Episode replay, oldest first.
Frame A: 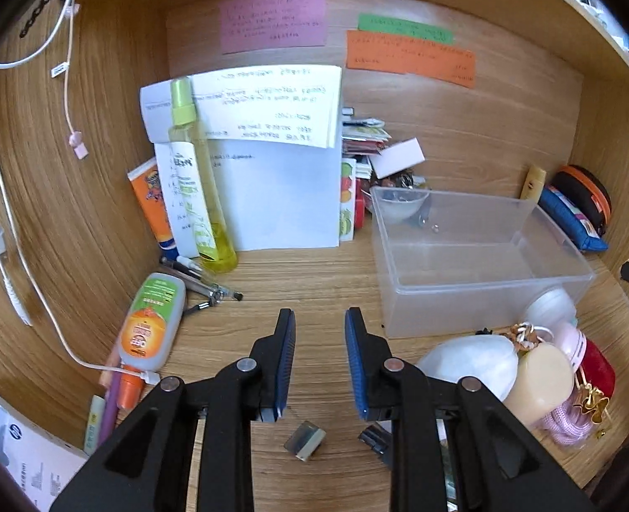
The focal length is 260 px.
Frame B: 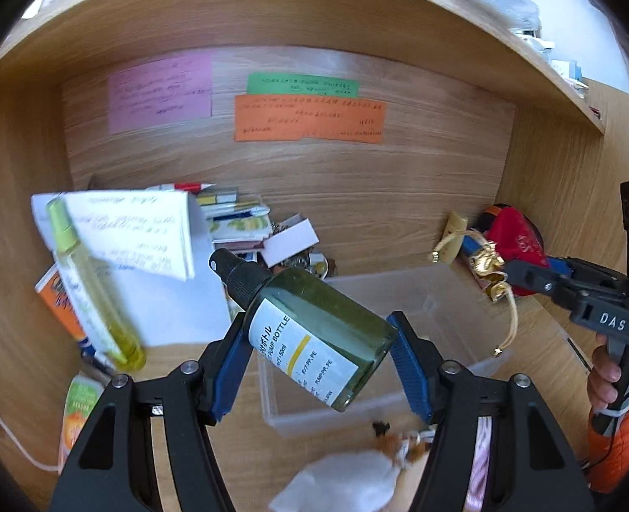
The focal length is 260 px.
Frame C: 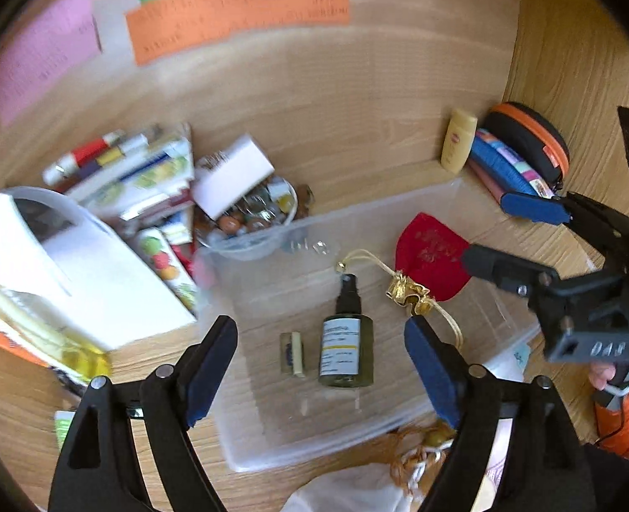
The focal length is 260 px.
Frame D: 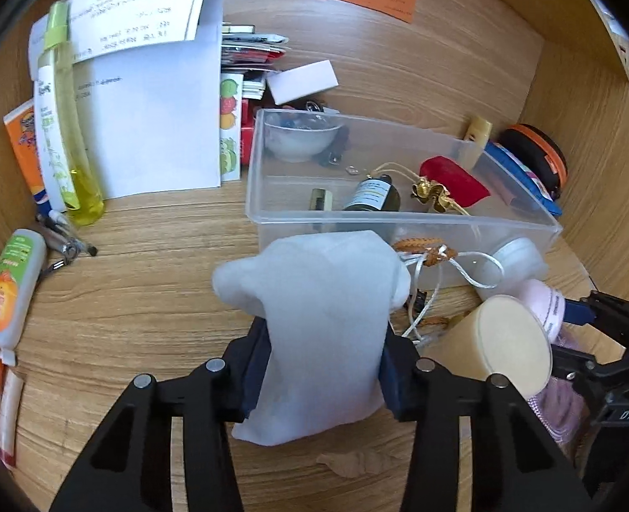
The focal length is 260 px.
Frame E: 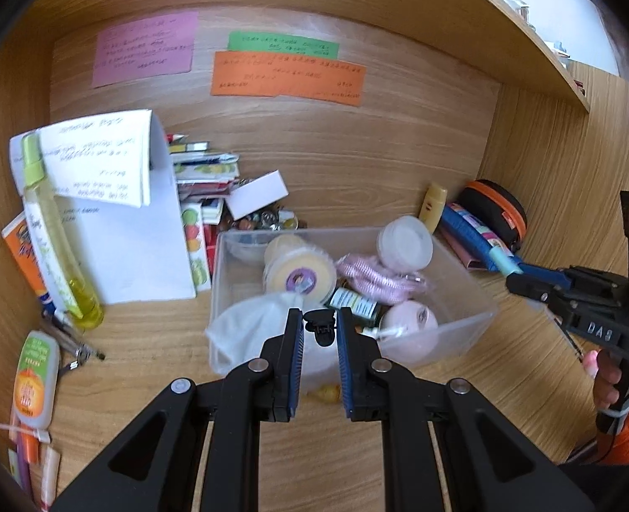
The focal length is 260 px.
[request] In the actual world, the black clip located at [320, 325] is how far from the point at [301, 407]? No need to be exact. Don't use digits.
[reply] twelve centimetres
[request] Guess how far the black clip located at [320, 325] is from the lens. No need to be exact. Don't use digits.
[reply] twelve centimetres
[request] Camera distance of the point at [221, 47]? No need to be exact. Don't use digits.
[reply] twenty-two centimetres
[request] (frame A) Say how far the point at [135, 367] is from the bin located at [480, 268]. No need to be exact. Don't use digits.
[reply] forty centimetres
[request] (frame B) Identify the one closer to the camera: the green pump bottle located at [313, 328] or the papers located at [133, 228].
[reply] the green pump bottle
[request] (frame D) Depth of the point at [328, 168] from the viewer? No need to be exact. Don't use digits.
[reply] twenty-eight centimetres
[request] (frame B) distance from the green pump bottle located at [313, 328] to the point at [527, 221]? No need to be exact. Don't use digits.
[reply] forty-eight centimetres
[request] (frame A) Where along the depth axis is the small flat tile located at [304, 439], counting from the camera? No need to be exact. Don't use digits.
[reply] thirteen centimetres
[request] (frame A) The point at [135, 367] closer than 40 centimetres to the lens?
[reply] yes
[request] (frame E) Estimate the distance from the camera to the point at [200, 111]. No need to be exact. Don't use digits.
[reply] twenty-seven centimetres
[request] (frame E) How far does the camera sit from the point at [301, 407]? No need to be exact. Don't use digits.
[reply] nineteen centimetres
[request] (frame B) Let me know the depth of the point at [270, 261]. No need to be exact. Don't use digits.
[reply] thirty-two centimetres
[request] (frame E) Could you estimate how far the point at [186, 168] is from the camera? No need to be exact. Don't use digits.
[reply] twenty-three centimetres
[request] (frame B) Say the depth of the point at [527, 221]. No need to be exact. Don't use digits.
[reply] thirty-five centimetres
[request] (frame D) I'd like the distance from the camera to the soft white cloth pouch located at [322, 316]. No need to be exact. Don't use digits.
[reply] nine centimetres
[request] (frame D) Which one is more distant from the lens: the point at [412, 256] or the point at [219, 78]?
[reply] the point at [219, 78]
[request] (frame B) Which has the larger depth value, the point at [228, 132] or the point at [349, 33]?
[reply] the point at [228, 132]
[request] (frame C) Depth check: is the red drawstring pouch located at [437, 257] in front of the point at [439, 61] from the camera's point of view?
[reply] yes
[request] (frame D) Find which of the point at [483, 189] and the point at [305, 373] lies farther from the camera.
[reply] the point at [483, 189]
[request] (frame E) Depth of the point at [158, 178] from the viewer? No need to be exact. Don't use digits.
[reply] nineteen centimetres
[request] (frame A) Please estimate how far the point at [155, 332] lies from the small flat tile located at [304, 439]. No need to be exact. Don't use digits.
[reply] sixteen centimetres
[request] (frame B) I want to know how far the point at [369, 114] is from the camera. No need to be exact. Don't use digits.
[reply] thirty-two centimetres
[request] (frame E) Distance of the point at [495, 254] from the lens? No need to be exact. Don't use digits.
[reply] eighteen centimetres
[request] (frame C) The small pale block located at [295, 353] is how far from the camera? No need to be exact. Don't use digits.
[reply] eighteen centimetres
